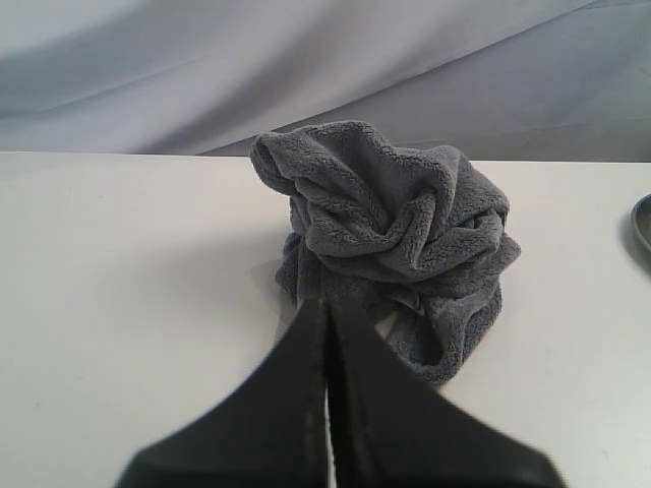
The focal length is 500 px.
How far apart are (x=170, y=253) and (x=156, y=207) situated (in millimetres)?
105

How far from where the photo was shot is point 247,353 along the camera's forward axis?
38.5 cm

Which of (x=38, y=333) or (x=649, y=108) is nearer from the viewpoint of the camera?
(x=38, y=333)

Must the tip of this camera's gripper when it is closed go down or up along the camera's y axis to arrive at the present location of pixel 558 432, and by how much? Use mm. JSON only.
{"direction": "down", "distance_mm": 102}

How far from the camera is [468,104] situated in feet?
3.721

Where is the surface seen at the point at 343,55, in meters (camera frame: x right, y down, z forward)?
(0.042, -0.361, 1.091)

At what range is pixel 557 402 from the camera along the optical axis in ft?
1.123

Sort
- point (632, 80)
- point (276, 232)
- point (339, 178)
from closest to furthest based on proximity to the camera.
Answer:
point (339, 178), point (276, 232), point (632, 80)

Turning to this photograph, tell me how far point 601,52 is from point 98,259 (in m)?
1.047

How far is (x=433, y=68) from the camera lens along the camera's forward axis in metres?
1.101

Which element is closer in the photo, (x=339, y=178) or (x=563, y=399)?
(x=563, y=399)

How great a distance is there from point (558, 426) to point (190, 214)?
0.419 meters

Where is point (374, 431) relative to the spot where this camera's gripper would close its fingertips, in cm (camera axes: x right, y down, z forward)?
(0.5, -0.6, -5.7)

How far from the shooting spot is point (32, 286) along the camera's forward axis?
46.5 cm

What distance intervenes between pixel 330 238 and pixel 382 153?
3.13 inches

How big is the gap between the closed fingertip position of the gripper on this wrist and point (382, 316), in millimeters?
299

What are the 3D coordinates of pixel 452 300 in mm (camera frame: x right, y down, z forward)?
(99, 61, 387)

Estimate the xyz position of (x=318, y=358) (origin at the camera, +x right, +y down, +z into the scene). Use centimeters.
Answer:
(-0.1, 2.4, 8.7)

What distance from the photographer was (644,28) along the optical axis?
3.346 feet

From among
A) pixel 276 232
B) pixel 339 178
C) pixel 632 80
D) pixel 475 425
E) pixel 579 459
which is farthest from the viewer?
pixel 632 80

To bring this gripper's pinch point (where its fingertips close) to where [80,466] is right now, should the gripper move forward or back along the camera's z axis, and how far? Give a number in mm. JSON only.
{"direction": "forward", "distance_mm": 188}

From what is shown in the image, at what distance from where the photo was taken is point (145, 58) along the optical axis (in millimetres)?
1082

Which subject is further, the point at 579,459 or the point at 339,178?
the point at 339,178

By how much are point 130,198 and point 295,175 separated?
293mm

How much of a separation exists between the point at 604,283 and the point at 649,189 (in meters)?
0.234

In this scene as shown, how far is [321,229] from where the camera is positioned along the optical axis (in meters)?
0.394

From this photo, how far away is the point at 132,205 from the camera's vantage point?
23.45 inches
